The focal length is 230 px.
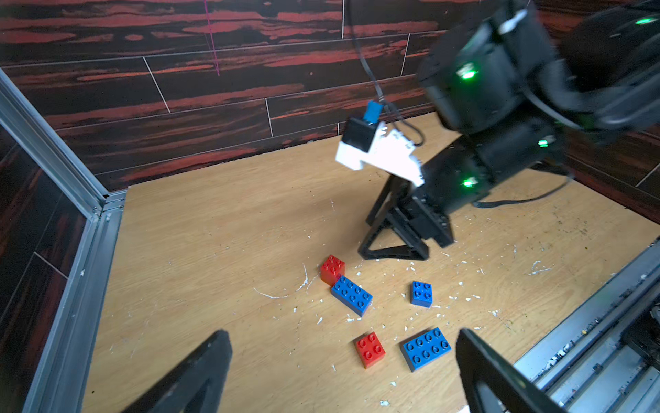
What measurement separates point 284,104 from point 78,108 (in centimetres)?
43.3

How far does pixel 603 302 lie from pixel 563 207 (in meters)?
0.242

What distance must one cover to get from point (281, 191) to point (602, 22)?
0.543 meters

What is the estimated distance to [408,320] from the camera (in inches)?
14.79

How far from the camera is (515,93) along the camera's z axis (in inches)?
6.52

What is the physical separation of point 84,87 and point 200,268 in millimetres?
412

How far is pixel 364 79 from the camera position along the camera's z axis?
0.730 metres

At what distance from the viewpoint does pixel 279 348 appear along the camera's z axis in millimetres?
345

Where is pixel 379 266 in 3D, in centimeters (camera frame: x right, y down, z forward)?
(8.1, 10.4, 44.2)

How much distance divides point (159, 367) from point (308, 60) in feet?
2.211

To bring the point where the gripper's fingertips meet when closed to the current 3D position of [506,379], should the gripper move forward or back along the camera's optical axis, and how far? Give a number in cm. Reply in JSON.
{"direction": "back", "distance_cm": 2.8}

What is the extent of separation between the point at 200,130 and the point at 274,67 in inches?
9.65

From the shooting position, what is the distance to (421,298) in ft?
1.253

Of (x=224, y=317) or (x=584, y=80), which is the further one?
(x=224, y=317)

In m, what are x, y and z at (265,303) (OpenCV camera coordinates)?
(-0.122, 0.151, 0.390)

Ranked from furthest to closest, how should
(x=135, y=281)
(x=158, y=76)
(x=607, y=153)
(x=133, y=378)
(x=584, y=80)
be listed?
(x=607, y=153) > (x=158, y=76) > (x=135, y=281) > (x=133, y=378) > (x=584, y=80)

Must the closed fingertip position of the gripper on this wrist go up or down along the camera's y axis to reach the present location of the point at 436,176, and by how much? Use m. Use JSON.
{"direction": "up", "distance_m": 0.080}

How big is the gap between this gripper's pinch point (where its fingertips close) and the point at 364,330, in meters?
0.301

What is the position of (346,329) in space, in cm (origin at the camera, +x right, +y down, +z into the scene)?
(1.4, 17.9, 36.4)

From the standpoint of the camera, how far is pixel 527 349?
351 millimetres

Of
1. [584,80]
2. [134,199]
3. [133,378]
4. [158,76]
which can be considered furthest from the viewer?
[134,199]

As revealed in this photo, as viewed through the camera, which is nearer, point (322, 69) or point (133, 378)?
point (133, 378)

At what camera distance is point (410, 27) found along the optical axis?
27.40 inches

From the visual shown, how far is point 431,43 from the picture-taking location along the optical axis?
765 mm

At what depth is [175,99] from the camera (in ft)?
1.761

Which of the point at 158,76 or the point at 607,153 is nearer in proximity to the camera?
the point at 158,76

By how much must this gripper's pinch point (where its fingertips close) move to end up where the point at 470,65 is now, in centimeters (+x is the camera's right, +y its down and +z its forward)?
(8.9, -14.0, 5.9)
